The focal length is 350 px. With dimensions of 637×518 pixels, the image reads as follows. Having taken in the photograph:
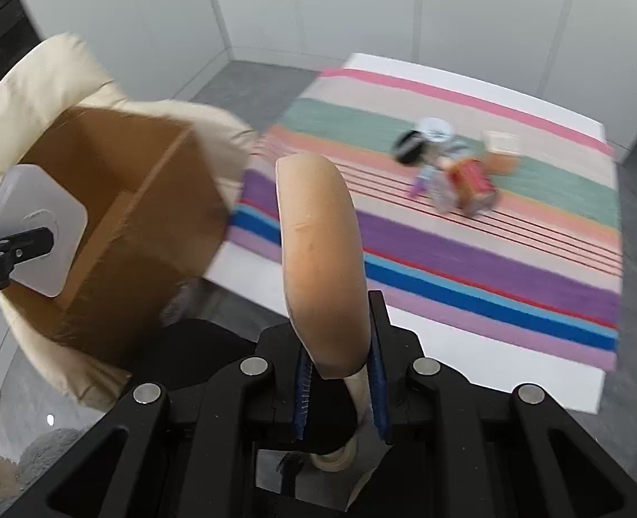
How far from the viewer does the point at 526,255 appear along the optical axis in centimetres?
40.6

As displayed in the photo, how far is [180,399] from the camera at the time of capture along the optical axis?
0.075 metres

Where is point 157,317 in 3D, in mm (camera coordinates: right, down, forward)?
(-194, 76, 388)

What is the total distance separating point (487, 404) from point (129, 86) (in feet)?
4.576

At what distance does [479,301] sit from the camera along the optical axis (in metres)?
0.392

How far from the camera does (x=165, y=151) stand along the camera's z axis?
40.8 cm

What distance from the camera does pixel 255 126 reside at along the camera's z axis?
48.24 inches

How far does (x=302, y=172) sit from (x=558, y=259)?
1.502ft

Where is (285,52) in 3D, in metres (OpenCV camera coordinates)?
(-0.150, -0.876, 1.302)

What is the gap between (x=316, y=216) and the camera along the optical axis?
0.075m

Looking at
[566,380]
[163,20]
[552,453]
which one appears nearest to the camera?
[552,453]

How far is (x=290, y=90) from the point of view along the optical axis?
1297mm

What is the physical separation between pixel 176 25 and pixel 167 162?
1199 mm

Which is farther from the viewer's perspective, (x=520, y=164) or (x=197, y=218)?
(x=520, y=164)

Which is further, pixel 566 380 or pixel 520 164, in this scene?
pixel 520 164

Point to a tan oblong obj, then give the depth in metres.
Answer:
(321, 250), 0.073 metres

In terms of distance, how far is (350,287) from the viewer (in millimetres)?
76

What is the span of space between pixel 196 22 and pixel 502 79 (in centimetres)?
125.3
